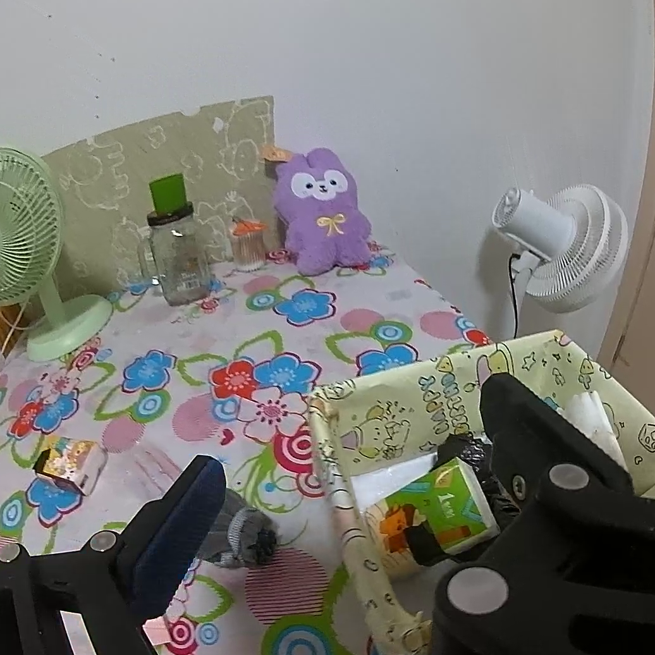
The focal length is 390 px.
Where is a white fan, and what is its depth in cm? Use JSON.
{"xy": [575, 238], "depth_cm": 68.4}
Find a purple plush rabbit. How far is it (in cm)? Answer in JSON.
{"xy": [315, 193], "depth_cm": 55.9}
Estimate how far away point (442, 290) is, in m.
0.902
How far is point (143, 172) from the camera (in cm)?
50.5
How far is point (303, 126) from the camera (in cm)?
58.0
